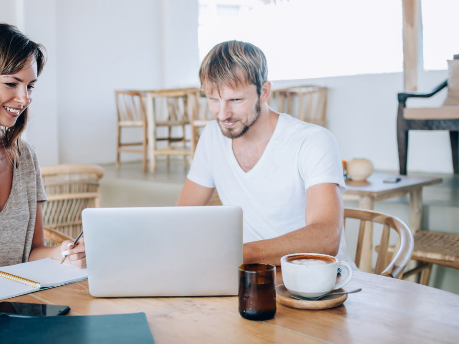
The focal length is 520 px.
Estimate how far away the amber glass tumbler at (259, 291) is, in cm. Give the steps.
Edges: (257, 263), (257, 320)
True span across the line of sight ≈ 8.9 cm
Apparent span = 320 - 263 = 57 px
Depth = focal length × true span / apparent span = 520 × 8.9 / 57 = 81.2 cm
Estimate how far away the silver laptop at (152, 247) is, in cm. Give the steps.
Edges: (85, 253), (243, 251)
True span across the line of sight ≈ 27.3 cm
Apparent span = √((243 - 85)² + (253 - 251)²) = 158 px
Depth = focal length × true span / apparent span = 520 × 27.3 / 158 = 89.8 cm
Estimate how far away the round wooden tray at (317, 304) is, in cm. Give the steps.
Edges: (275, 292), (343, 303)
True span across the line of sight ≈ 11.4 cm
Apparent span = √((343 - 275)² + (303 - 292)²) = 69 px
Depth = focal length × true span / apparent span = 520 × 11.4 / 69 = 85.9 cm
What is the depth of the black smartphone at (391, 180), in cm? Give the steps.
Edges: (383, 182), (401, 178)
True span across the line of sight ≈ 10.0 cm
Apparent span = √((401 - 383)² + (182 - 178)²) = 18 px
Depth = focal length × true span / apparent span = 520 × 10.0 / 18 = 288.9 cm
